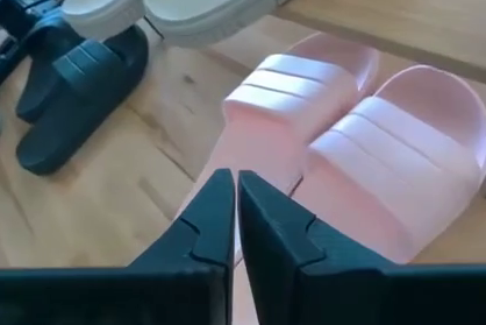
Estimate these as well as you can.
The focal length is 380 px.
Q1. If the image were mirrored left-to-right, which side would the pink slide at <308, 83> be on relative to the black slide at <99, 69>, right or left?
A1. left

Q2. To have a horizontal scan of the image reach the pink slide at <308, 83> before the black slide at <99, 69>, should it begin at the left or right edge?
A2. right

Q3. If the camera fired its flash, would the pink slide at <308, 83> catch more of that light than the black slide at <99, 69>?
A3. yes

